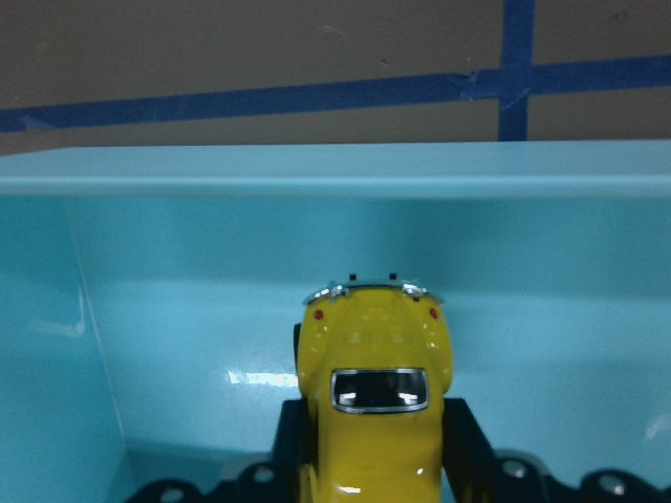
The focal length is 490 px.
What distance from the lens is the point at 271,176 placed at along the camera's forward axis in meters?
0.098

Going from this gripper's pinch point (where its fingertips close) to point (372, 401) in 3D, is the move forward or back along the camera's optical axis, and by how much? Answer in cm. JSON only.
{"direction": "back", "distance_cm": 2.5}

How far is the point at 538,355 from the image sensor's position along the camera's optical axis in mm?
205

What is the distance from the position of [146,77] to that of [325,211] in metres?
0.091

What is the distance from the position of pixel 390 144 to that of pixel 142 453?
0.216 metres

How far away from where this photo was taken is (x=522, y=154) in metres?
0.147

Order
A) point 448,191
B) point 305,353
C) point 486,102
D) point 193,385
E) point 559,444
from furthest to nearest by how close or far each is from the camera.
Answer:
1. point 193,385
2. point 559,444
3. point 486,102
4. point 305,353
5. point 448,191

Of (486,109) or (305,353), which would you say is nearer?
(305,353)

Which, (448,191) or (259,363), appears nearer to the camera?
(448,191)

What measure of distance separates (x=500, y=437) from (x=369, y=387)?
0.387ft

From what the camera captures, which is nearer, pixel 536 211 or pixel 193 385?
pixel 536 211

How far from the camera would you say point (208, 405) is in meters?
0.248

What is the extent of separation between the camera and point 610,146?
0.160m

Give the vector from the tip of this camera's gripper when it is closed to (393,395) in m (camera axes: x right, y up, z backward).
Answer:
(0.004, 0.017, 0.024)

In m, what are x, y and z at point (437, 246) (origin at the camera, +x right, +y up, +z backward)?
(0.040, 0.002, -0.196)

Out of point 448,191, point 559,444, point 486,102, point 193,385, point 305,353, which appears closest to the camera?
point 448,191

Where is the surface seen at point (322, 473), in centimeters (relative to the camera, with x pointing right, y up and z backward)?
(-0.4, -6.2, -13.6)

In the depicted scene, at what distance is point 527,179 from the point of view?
0.288 ft

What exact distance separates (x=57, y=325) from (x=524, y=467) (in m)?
0.203

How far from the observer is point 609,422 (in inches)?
8.26

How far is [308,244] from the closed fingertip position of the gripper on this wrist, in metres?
0.080

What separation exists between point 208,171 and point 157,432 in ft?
0.656

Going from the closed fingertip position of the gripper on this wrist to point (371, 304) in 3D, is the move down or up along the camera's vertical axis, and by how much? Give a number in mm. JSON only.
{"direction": "up", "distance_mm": 41}

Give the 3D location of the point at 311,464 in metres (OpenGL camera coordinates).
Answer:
(-0.007, -0.061, -0.139)

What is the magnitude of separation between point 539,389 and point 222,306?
145mm

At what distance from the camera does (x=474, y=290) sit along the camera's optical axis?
7.86 inches

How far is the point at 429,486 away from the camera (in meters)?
0.135
